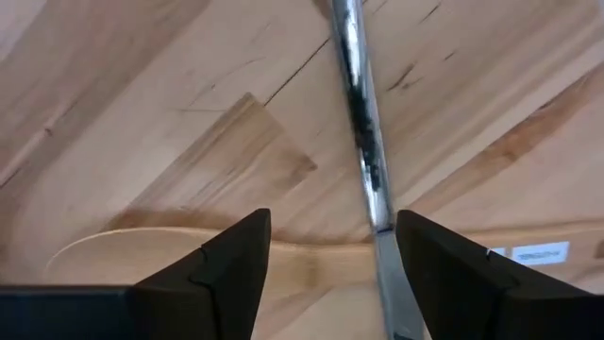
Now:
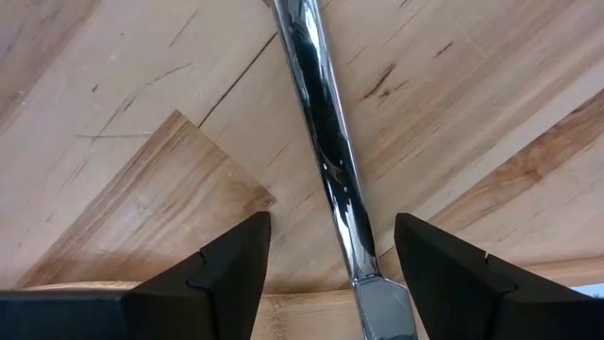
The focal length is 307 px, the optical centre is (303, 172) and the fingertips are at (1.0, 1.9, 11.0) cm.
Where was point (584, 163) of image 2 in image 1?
[549, 148]
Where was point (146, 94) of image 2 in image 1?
[227, 79]
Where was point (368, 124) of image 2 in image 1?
[391, 109]
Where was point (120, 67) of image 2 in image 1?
[211, 58]
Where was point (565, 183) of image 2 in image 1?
[535, 164]
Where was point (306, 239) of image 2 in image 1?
[337, 199]
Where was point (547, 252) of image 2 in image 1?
[523, 218]
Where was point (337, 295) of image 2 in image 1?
[360, 246]
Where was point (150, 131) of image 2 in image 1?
[226, 108]
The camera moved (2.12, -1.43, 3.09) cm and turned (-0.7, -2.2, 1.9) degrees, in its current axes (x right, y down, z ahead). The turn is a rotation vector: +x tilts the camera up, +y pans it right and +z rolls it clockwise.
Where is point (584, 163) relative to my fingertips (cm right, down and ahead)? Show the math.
Match in image 1: (549, 148)
Lens distortion: small
Corrected for the turn = (549, 148) rotated by (0.7, 2.2, -1.9) degrees = (568, 135)
Disparity in y = 135 − 163 = -28 px
Pixels from centre = 135 − 172 = -37 px
Depth = (focal length × move down − pixels from centre × move ahead) ÷ disparity = (307 × (-1.43) − (-37) × 3.09) ÷ (-28) = (-439.01 − (-114.33)) ÷ (-28) = -324.68 ÷ (-28) = 11.6 cm
Right of the camera ≈ 10.8 cm
Down from the camera ≈ -0.3 cm
Offset = (right, down, depth) − fingertips = (10.8, -0.3, 11.6) − (1.0, 1.9, 11.0) = (9.8, -2.2, 0.6) cm
Between the fingers? no
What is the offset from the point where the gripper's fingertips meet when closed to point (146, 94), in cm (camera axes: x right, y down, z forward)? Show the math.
Match in image 1: (227, 79)
Lens distortion: small
Corrected for the turn = (227, 79) rotated by (0.7, 2.2, -1.9) degrees = (236, 78)
Disparity in x = 236 − 146 = 90 px
Pixels from centre = 236 − 303 = -67 px
Depth = (focal length × move right − pixels from centre × move ahead) ÷ disparity = (307 × 2.12 − (-67) × 3.09) ÷ 90 = (650.84 − (-207.03)) ÷ 90 = 857.87 ÷ 90 = 9.5 cm
Right of the camera = (x − centre x) × depth ÷ focal length = (146 − 303) × 9.5 ÷ 307 = -4.9 cm
Down from the camera = (y − centre y) × depth ÷ focal length = (94 − 172) × 9.5 ÷ 307 = -2.4 cm
Offset = (right, down, depth) − fingertips = (-4.9, -2.4, 9.5) − (1.0, 1.9, 11.0) = (-5.9, -4.3, -1.5) cm
Between the fingers? no
